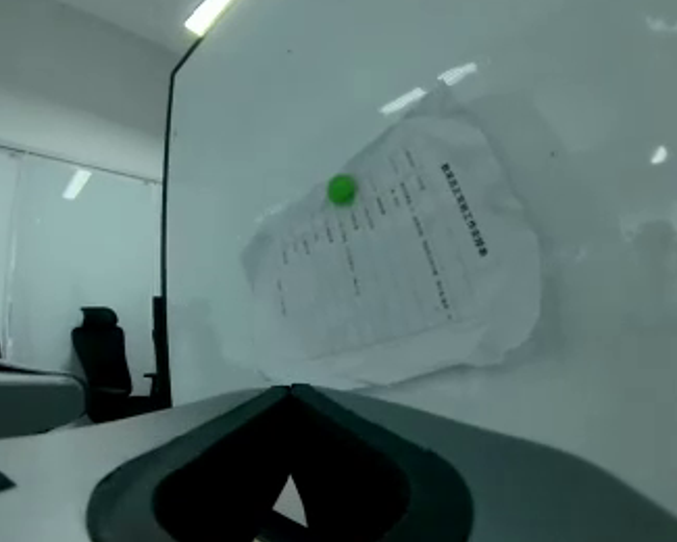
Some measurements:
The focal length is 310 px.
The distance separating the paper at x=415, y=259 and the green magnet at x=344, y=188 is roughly 0.10 m.
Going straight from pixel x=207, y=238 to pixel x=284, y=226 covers 0.19 m.
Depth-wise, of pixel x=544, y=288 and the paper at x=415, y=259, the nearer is pixel x=544, y=288.
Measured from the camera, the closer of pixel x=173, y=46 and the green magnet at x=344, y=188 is the green magnet at x=344, y=188.
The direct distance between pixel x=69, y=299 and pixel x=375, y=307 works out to 2.61 m.
